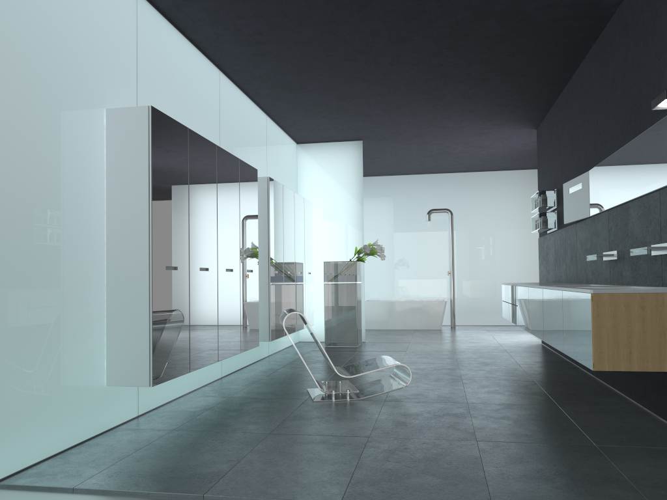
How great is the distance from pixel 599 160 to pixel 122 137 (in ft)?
16.2

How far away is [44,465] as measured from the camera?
373cm

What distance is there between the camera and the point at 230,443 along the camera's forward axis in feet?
13.8

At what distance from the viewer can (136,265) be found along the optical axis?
14.9 ft

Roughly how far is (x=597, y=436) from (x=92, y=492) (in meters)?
3.44

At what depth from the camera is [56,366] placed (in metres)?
3.99

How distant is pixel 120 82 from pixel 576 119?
18.0 feet

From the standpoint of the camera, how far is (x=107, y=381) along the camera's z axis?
456cm

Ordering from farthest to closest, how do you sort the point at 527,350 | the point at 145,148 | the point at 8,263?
the point at 527,350, the point at 145,148, the point at 8,263

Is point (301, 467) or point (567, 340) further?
point (567, 340)

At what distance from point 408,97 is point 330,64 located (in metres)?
1.74

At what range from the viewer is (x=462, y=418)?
4817 mm

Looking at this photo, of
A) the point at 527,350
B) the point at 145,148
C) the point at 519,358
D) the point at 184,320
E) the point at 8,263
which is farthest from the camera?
the point at 527,350

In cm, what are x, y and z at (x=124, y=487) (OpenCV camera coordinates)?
(-120, 129, 332)

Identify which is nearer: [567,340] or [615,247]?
[567,340]

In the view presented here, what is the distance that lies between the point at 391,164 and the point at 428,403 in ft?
28.0

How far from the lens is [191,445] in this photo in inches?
163

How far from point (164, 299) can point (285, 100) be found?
458cm

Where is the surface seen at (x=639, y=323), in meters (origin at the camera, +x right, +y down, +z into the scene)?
(2.08, 0.42, 3.92)

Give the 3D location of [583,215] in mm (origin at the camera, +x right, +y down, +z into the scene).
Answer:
(2977, -558, 6883)

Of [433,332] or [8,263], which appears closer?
[8,263]

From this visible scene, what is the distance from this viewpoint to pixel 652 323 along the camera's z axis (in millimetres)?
3905

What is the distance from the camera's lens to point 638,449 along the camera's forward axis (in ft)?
12.8
